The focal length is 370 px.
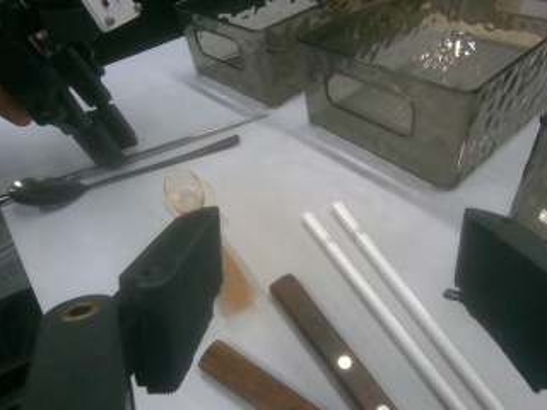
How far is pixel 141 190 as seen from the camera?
1.017 feet

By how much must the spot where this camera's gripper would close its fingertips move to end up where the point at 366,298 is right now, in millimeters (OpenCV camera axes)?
(34, 45, 93)

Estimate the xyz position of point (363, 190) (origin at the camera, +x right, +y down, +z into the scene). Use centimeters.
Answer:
(6.6, -1.1, 26.7)

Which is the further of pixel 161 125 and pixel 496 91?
pixel 161 125

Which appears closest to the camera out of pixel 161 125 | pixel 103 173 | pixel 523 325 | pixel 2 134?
pixel 523 325

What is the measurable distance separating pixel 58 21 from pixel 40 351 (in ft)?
0.842

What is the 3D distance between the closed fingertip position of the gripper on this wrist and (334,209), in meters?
0.149

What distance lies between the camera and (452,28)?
41.8 cm

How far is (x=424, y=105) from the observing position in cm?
22.4

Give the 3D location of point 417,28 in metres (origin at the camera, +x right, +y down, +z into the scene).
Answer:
(0.153, -0.188, 0.380)

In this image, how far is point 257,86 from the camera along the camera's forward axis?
0.369 metres

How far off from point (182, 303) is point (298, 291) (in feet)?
0.456

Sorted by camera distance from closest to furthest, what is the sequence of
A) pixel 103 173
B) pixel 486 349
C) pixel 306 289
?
1. pixel 486 349
2. pixel 306 289
3. pixel 103 173

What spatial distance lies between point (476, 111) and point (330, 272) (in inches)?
5.13

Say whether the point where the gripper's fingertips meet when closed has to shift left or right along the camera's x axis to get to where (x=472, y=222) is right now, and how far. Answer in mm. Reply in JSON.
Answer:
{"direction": "right", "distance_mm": 30}

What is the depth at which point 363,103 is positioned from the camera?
0.269 metres

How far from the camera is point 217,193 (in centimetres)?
29.1

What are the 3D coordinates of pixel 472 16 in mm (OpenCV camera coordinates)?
(230, -219, 409)

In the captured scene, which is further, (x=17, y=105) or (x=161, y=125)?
(x=161, y=125)

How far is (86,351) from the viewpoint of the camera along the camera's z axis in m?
0.056

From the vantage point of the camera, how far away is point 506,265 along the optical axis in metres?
0.075

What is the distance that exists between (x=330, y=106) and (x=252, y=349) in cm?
19.8

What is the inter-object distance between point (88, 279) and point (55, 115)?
118 mm

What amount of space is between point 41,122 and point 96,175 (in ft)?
0.235

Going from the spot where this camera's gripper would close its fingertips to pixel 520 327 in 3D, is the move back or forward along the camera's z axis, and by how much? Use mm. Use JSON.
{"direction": "back", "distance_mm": 40}

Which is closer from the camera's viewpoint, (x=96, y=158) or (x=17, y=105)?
(x=17, y=105)

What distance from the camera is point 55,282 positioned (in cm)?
25.3
